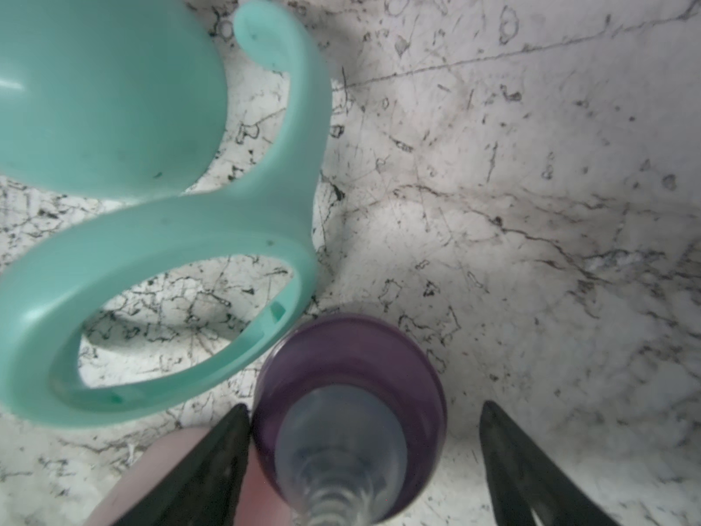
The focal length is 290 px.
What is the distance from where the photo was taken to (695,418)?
0.099m

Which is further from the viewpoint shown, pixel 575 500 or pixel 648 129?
pixel 648 129

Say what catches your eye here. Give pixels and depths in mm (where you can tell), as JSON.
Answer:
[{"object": "mint cap", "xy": [85, 91], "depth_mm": 68}, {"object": "mint handle", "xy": [212, 213], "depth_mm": 58}, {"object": "purple collar", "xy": [348, 359]}]

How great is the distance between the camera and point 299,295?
92 millimetres

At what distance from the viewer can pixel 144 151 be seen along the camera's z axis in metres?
0.083

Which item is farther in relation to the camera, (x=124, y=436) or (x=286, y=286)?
(x=124, y=436)

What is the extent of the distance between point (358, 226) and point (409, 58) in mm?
55

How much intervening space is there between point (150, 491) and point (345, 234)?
7.9 cm

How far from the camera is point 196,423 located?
0.123 metres

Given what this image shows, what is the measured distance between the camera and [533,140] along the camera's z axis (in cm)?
9.3

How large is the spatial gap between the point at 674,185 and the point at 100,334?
214 mm

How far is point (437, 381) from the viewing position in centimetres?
10.1

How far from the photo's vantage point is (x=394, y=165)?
10.0 cm

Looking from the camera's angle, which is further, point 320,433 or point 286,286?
point 286,286

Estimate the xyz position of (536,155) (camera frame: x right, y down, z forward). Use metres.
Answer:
(0.062, -0.033, 0.094)

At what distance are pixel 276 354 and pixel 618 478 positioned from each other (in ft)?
0.434

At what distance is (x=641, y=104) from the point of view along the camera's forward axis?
8.8 cm

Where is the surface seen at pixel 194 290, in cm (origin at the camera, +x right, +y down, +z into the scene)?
(-5.9, 1.0, 11.6)
